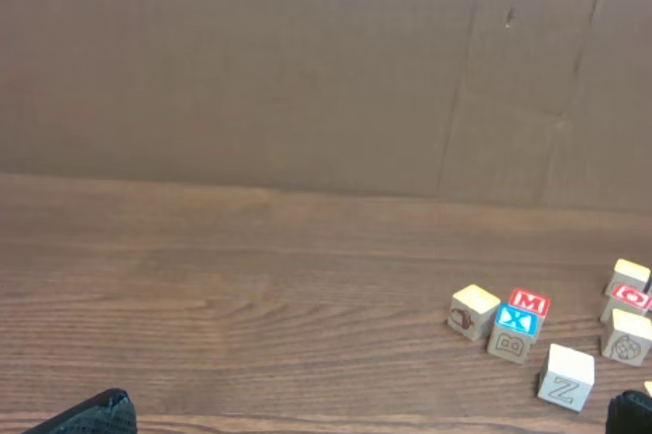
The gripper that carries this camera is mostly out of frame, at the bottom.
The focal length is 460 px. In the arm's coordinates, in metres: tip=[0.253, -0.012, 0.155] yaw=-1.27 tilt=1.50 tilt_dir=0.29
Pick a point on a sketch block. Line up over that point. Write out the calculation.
Sketch block: pixel (568, 370)
Spot straight below the gripper: below the picture
Offset right in the picture ≈ 0.158 m
Offset up in the picture ≈ 0.169 m
Picture right, in the arm's axes = (cos(yaw), sin(yaw)) = (cos(-1.27), sin(-1.27)) = (0.296, -0.955)
Picture up, in the arm's axes = (-sin(yaw), cos(yaw)) = (0.955, 0.296)
Move = offset right · picture right + offset up · picture up = 0.158 · (0.296, -0.955) + 0.169 · (0.955, 0.296) = (0.208, -0.101) m
Target = tip + move = (0.253, -0.012) + (0.208, -0.101) = (0.461, -0.113) m
Distance to move = √(0.208² + (-0.101)²) = 0.231 m
Lined up before the move (within 0.02 m)? 0.231 ≥ 0.02, so no
